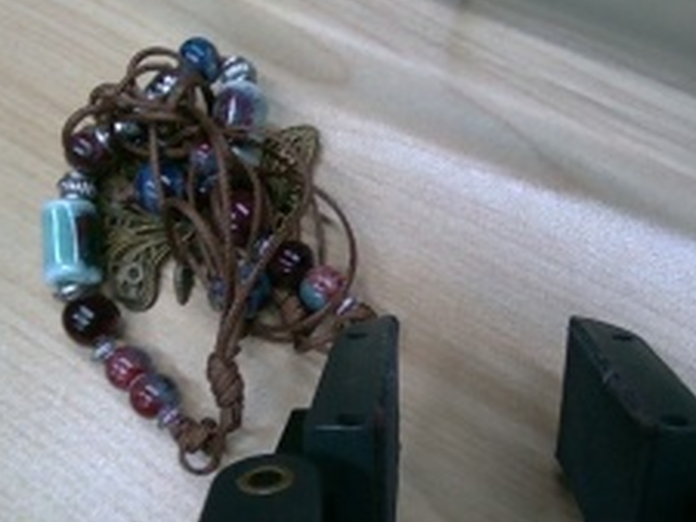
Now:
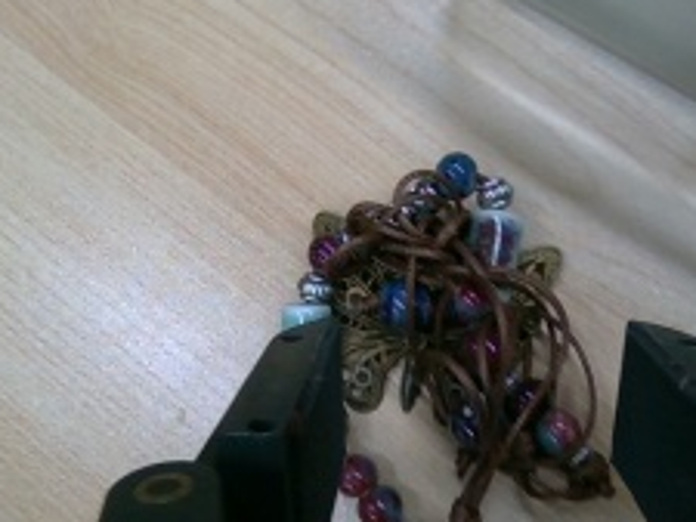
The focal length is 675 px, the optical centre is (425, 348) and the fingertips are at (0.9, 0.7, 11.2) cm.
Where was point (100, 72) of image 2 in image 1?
out of view
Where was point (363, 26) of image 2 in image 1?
out of view
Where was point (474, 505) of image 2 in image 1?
[229, 355]
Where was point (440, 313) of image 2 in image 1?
[189, 183]
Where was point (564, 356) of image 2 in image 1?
[326, 222]
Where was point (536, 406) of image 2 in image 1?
[297, 265]
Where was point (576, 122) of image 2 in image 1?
[326, 21]
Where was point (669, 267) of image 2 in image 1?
[423, 131]
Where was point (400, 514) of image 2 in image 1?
[175, 399]
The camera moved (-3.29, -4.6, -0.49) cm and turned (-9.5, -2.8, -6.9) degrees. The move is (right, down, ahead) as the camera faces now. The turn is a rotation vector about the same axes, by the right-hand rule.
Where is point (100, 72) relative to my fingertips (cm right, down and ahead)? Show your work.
Match in image 1: out of view, so can't triangulate
Depth by eye ≈ 14.2 cm
Right of the camera = (x - centre x) * depth / focal length = (100 - 425) * 14.2 / 675 = -6.8 cm
Down from the camera = (y - centre y) * depth / focal length = (72 - 348) * 14.2 / 675 = -5.8 cm
From the fingertips = (right, down, depth) - fingertips = (-6.8, -5.8, 14.2) - (0.9, 0.7, 11.2) = (-7.7, -6.5, 3.0) cm
Would the fingertips close on that exact spot? no
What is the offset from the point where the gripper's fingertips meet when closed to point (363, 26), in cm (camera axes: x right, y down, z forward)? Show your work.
Match in image 1: out of view, so can't triangulate
Depth by eye ≈ 13.4 cm
Right of the camera = (x - centre x) * depth / focal length = (363 - 425) * 13.4 / 675 = -1.2 cm
Down from the camera = (y - centre y) * depth / focal length = (26 - 348) * 13.4 / 675 = -6.4 cm
From the fingertips = (right, down, depth) - fingertips = (-1.2, -6.4, 13.4) - (0.9, 0.7, 11.2) = (-2.1, -7.1, 2.2) cm
Would the fingertips close on that exact spot? no
